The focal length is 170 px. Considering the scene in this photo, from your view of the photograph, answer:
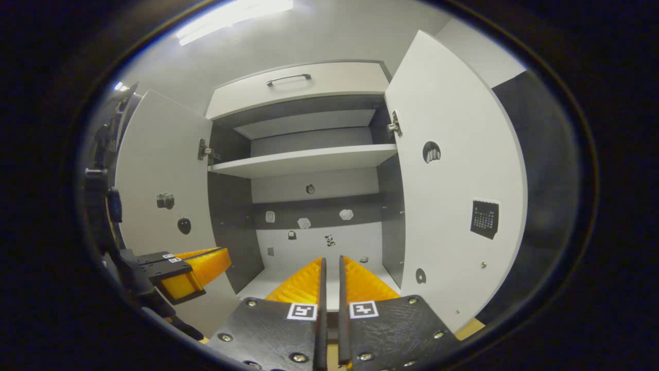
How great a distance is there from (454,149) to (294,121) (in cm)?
46.1

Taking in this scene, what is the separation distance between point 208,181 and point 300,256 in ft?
1.545

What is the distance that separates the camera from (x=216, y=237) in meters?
0.360

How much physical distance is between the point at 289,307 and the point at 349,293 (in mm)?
38

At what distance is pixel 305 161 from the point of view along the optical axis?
1.299 feet

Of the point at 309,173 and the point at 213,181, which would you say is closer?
the point at 213,181

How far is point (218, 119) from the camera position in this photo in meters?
0.338

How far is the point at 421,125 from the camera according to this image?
0.218 meters

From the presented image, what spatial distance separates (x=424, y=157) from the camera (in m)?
0.231

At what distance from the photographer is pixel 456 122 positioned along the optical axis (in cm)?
13.6

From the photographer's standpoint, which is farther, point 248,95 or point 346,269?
point 248,95

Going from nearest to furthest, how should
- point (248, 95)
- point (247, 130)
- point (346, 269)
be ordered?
point (346, 269), point (248, 95), point (247, 130)

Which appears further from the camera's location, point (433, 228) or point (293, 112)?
point (293, 112)

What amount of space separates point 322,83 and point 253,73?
0.677 ft

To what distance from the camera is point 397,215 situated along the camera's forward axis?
432 millimetres

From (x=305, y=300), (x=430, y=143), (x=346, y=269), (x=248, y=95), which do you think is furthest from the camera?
(x=248, y=95)

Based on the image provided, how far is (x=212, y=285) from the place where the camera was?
0.276 metres

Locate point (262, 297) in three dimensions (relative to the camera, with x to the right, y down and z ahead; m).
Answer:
(-0.221, 0.396, 0.392)

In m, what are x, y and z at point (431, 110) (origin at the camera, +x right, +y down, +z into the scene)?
(0.144, -0.128, 0.177)

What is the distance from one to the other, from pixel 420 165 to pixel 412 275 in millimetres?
262

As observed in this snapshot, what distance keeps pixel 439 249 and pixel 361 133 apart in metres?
0.546

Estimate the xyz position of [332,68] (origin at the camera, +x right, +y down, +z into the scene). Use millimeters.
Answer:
(5, -362, 325)

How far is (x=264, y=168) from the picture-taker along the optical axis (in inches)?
16.81
